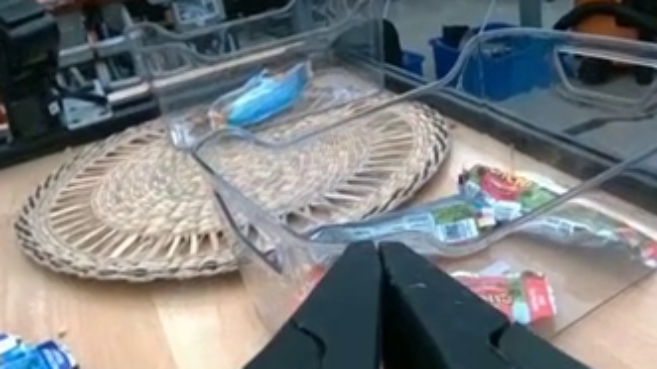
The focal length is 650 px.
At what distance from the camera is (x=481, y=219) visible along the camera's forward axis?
391 millimetres

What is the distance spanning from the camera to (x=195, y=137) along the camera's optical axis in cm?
62.1

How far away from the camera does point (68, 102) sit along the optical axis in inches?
30.31

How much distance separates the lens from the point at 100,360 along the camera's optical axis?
0.371 meters

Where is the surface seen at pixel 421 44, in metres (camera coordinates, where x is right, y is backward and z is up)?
(0.491, -3.381, 0.742)

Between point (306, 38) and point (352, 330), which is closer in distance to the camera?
point (352, 330)

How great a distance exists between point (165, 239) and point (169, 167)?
0.138 m

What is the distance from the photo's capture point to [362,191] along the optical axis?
1.579 ft

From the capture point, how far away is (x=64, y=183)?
0.602 m

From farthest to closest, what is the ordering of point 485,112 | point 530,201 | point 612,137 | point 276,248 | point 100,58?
1. point 100,58
2. point 485,112
3. point 612,137
4. point 530,201
5. point 276,248

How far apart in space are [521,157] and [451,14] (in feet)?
11.542

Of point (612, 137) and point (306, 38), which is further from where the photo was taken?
point (306, 38)

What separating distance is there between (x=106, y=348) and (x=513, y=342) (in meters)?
0.353

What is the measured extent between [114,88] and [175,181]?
1.064 feet

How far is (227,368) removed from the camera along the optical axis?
0.348 metres

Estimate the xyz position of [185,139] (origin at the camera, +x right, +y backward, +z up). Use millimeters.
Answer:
(-140, -623, 44)

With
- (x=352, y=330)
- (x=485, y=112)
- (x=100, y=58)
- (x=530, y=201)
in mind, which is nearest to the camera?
(x=352, y=330)

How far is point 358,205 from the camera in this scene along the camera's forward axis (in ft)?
1.517

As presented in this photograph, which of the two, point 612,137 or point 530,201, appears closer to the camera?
point 530,201

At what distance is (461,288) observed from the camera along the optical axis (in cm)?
8.7

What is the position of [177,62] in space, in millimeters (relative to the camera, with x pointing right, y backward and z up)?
(-162, -682, 132)

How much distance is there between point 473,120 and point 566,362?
0.518 metres

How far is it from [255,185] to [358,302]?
45.4 centimetres
